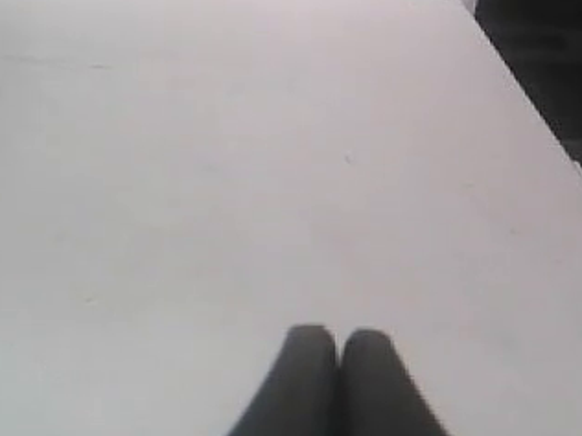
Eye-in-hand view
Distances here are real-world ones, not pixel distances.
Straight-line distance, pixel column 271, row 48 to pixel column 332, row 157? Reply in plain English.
The distance is about 11 centimetres.

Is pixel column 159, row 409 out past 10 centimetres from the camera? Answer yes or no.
yes

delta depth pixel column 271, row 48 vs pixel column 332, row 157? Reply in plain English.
Pixel column 271, row 48 is 8 centimetres farther back.

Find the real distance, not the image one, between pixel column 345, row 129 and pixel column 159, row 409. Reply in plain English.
It's about 20 centimetres.

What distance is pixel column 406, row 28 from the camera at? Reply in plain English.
It's 56 centimetres away.

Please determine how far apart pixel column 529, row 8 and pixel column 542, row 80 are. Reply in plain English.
My estimate is 22 centimetres.

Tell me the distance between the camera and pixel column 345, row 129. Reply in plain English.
Maybe 46 centimetres.

